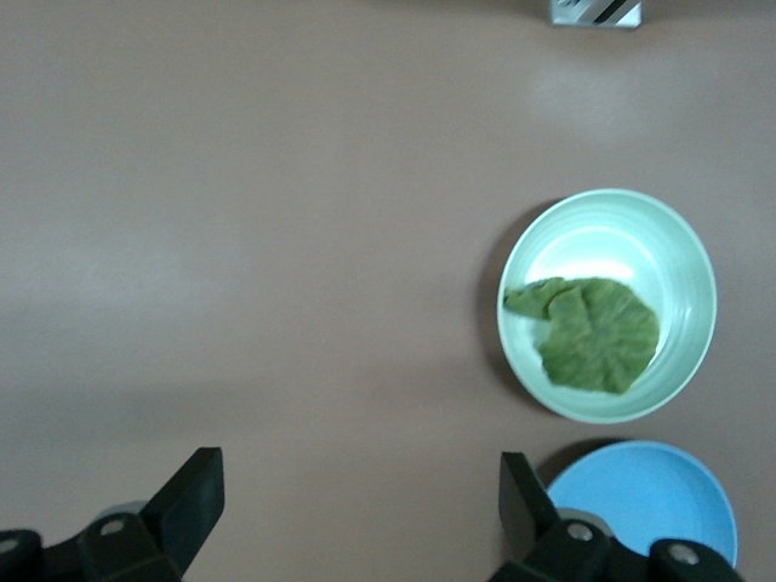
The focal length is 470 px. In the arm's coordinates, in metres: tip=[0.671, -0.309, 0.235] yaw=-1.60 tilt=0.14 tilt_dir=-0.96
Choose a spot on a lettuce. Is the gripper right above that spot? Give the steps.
Lettuce: pixel (595, 335)
Going straight down, the gripper lands at: (348, 369)
Offset right in the image ≈ 0.212 m
Offset up in the image ≈ 0.023 m
Image right, in the arm's axes = (cos(yaw), sin(yaw)) = (cos(-1.60), sin(-1.60)) = (-0.029, -1.000)
Image up, in the arm's axes = (-sin(yaw), cos(yaw)) = (1.000, -0.029)
Move = offset right × image right + offset up × image up = 0.212 × (-0.029, -1.000) + 0.023 × (1.000, -0.029) = (0.017, -0.213) m
New position = tip + move = (0.671, -0.309) + (0.017, -0.213) = (0.688, -0.522) m
Distance to move = √(0.017² + (-0.213)²) = 0.214 m
Lined up (within 0.02 m)? 0.214 ≥ 0.02, so no
